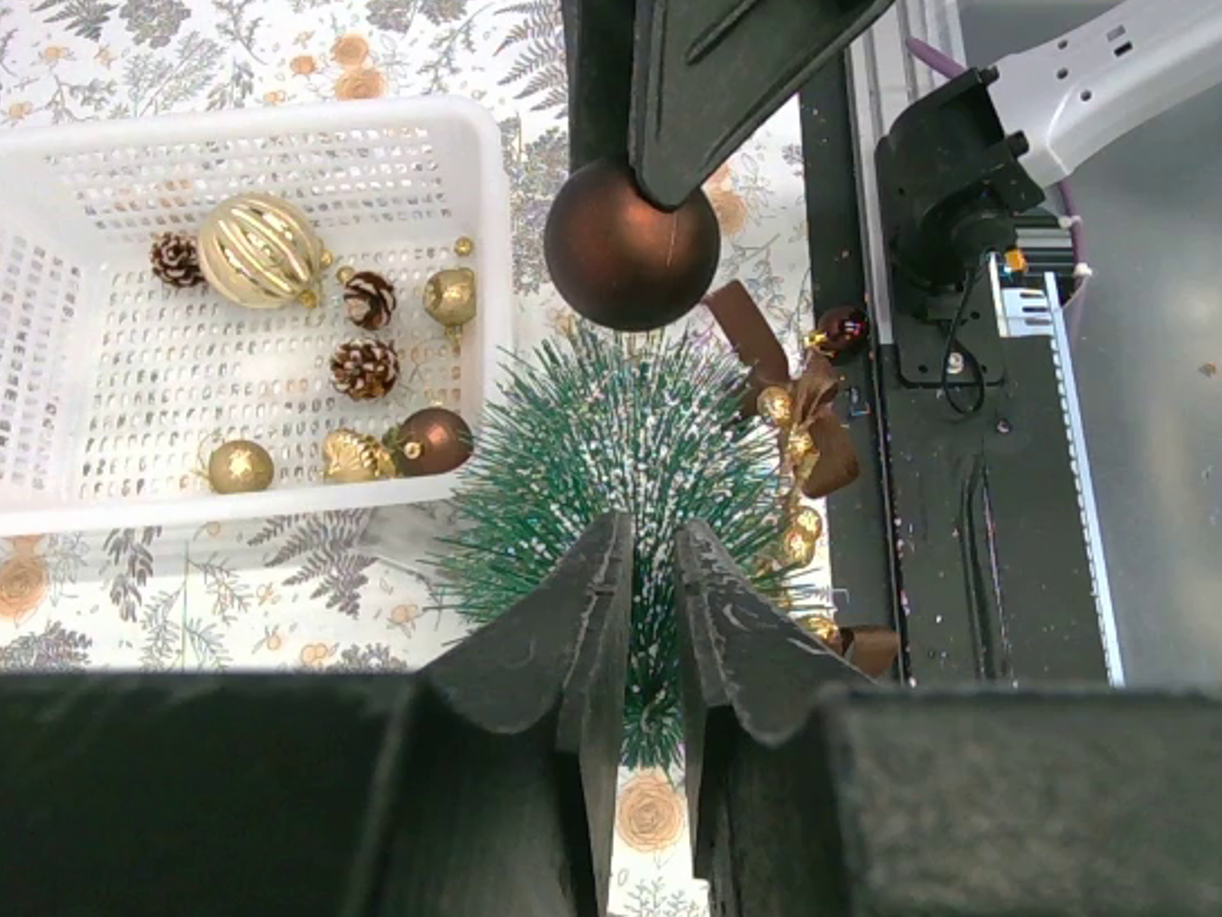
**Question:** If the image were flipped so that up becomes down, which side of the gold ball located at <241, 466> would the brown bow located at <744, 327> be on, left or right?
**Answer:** Right

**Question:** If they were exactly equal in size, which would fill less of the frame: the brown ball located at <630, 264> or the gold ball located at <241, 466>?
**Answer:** The gold ball

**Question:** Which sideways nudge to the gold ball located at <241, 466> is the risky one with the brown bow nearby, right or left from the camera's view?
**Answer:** Right

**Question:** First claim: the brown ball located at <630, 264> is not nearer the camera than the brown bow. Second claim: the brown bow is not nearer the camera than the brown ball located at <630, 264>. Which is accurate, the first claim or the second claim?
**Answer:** The second claim

